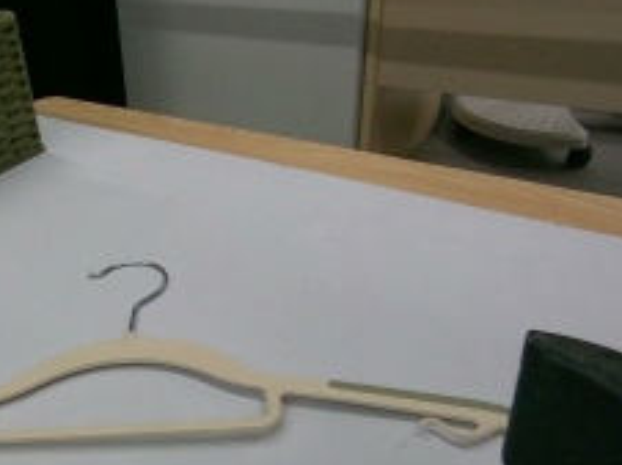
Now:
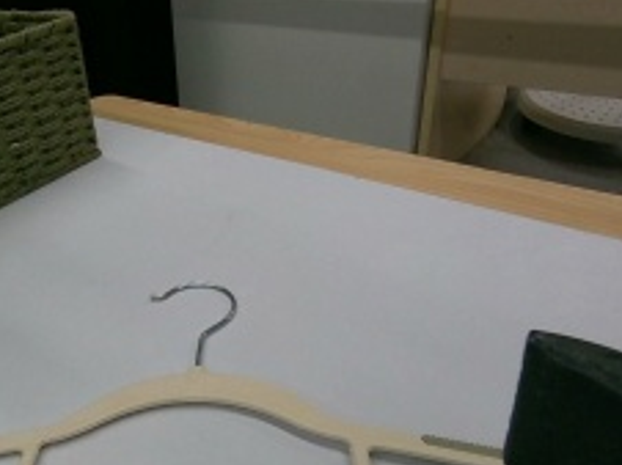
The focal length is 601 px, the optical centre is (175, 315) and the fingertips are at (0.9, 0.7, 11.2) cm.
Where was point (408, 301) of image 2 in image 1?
[326, 271]
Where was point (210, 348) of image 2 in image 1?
[142, 316]
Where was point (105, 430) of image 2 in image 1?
[43, 391]
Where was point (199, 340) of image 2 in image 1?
[133, 310]
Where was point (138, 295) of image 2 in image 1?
[77, 274]
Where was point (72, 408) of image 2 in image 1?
[13, 373]
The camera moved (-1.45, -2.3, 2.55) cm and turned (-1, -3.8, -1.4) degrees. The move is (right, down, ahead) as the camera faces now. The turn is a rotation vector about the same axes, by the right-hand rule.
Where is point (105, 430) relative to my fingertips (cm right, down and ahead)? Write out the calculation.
Match in image 1: (43, 391)
Lens distortion: small
With the camera's turn undone = (43, 391) rotated by (1, 3.8, 1.4) degrees = (83, 377)
Shift in y = 377 - 430 = -53 px
Pixels from centre = 377 - 315 = 62 px
Depth = (focal length × move down - pixels from centre × move ahead) / shift = (601 × (-2.3) - 62 × 2.55) / (-53) = (-1382.3 - 158.1) / (-53) = -1540.4 / (-53) = 29.1 cm
Right of the camera = (x - centre x) × depth / focal length = (105 - 175) × 29.1 / 601 = -3.4 cm
Down from the camera = (y - centre y) × depth / focal length = (430 - 315) × 29.1 / 601 = 5.6 cm
Offset = (right, down, depth) - fingertips = (-3.4, 5.6, 29.1) - (0.9, 0.7, 11.2) = (-4.3, 4.9, 17.9) cm
Between the fingers? no
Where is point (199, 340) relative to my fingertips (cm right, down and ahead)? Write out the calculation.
Match in image 1: (133, 310)
Lens distortion: small
With the camera's turn undone = (133, 310) rotated by (1, 3.8, 1.4) degrees = (173, 299)
Shift in y = 299 - 340 = -41 px
Pixels from centre = 299 - 315 = -16 px
Depth = (focal length × move down - pixels from centre × move ahead) / shift = (601 × (-2.3) - (-16) × 2.55) / (-41) = (-1382.3 - (-40.8)) / (-41) = -1341.5 / (-41) = 32.7 cm
Right of the camera = (x - centre x) × depth / focal length = (199 - 175) × 32.7 / 601 = 1.3 cm
Down from the camera = (y - centre y) × depth / focal length = (340 - 315) × 32.7 / 601 = 1.4 cm
Offset = (right, down, depth) - fingertips = (1.3, 1.4, 32.7) - (0.9, 0.7, 11.2) = (0.4, 0.7, 21.5) cm
Between the fingers? no
